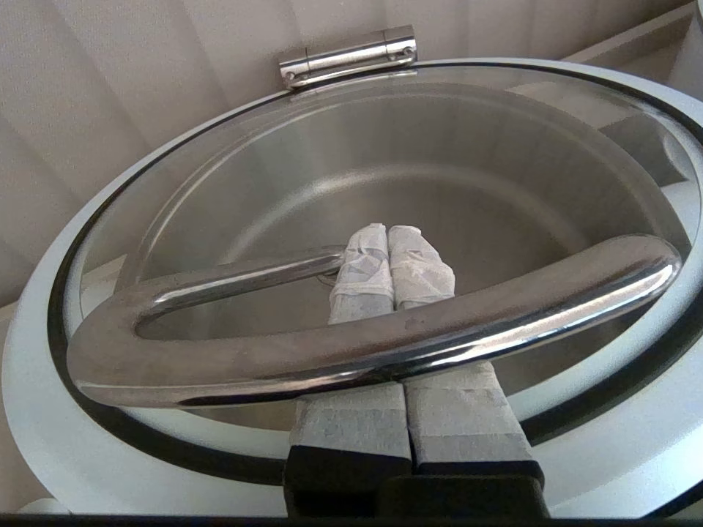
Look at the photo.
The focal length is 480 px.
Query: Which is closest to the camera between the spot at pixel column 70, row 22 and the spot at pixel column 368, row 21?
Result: the spot at pixel column 70, row 22
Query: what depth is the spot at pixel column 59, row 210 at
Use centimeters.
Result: around 41.3 centimetres
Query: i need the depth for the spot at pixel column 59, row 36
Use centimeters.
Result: around 33.6 centimetres
